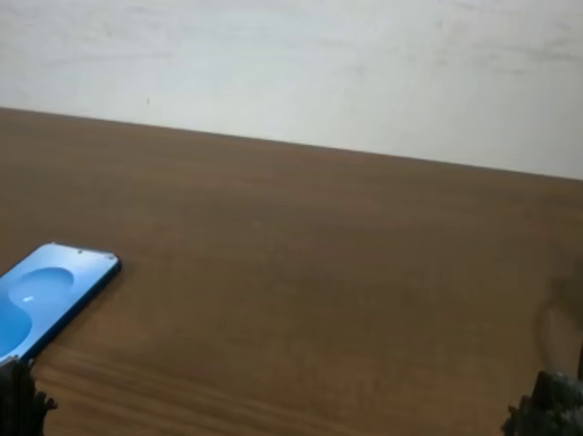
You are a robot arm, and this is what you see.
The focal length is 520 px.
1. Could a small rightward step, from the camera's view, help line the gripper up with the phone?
No
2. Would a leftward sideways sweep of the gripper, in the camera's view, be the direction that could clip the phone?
Yes
